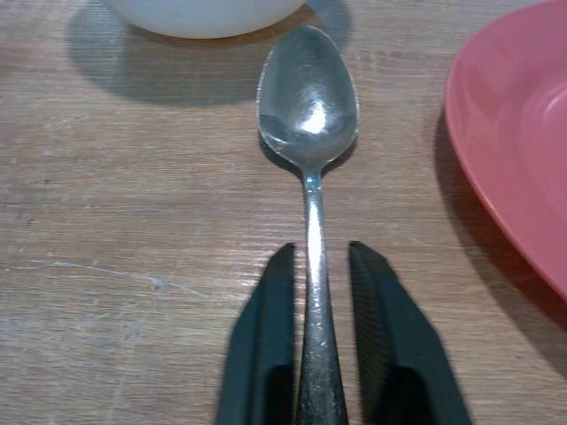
### What's the distance to the spoon at pixel x=308, y=96 from the camera position? Roughly is fine.
The camera is 125 mm from the spoon at pixel x=308, y=96.

### The spot at x=318, y=112 — depth? Roughly is fine.
I'd say 125 mm.

### Depth reading at the spot at x=550, y=274? Roughly is fine.
86 mm.

### How far off is the spot at x=23, y=117 from whoever took this picture? Roughly is fine.
The camera is 142 mm from the spot at x=23, y=117.

### I'm wondering how far the spot at x=235, y=358 is from the spoon at pixel x=308, y=96. Roughly is fine.
Somewhere around 89 mm.

### Distance from the spot at x=550, y=274 to the spot at x=318, y=112? Roughly is fine.
Just about 82 mm.

### Could you check which is nearer to the camera, the spot at x=235, y=358 or the spot at x=205, y=54?
Closer: the spot at x=235, y=358

### Can you tell if the spot at x=22, y=113 is more than 200 mm away from the camera? (Y/N)
N

